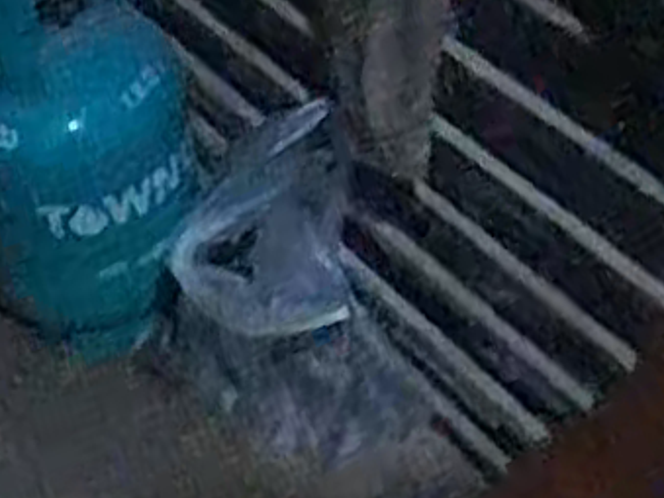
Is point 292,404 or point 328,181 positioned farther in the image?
point 292,404

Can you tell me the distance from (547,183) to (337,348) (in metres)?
0.412

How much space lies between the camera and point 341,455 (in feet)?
5.086

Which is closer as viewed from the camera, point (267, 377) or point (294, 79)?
point (294, 79)

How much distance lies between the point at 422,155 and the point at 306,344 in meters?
0.289

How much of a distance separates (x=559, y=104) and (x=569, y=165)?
6.2 cm

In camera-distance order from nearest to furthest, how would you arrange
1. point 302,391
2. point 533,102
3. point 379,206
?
point 533,102
point 379,206
point 302,391

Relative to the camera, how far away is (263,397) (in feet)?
5.014

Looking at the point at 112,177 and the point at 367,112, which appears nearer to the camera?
the point at 367,112

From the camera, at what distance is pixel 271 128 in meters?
1.311

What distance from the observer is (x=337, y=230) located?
4.531ft

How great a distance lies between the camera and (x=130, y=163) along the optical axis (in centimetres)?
140.9

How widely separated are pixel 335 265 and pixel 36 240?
326mm

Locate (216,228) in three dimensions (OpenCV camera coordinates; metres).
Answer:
(-0.126, -0.022, 1.413)

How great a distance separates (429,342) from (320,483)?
0.224m

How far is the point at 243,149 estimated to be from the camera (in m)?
1.339

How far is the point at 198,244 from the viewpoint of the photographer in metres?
1.414

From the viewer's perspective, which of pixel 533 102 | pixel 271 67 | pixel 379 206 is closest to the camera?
pixel 533 102

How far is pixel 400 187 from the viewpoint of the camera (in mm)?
1356

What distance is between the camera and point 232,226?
136.5 cm

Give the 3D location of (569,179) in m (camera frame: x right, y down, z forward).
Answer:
(0.210, -0.062, 1.160)

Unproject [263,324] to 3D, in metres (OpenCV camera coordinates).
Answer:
(-0.073, 0.080, 1.387)

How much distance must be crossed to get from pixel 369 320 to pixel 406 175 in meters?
0.209
